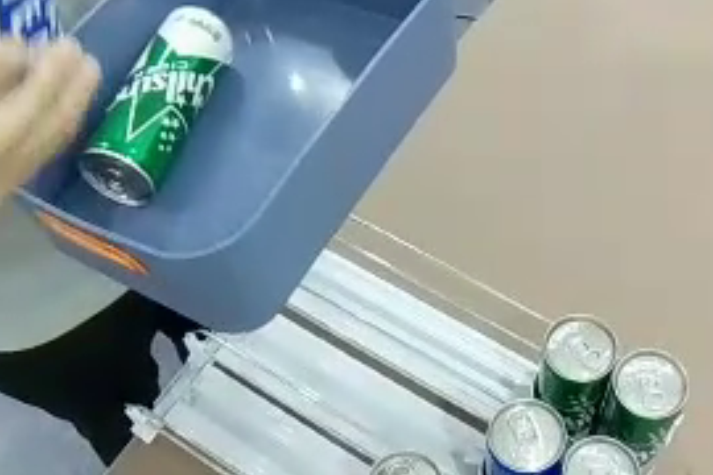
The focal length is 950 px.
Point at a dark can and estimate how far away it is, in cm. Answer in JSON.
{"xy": [524, 439], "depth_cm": 61.0}
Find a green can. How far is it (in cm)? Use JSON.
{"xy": [582, 347], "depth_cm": 64.1}
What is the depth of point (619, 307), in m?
0.813
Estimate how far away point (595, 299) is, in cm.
81.8
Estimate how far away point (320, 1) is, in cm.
66.1
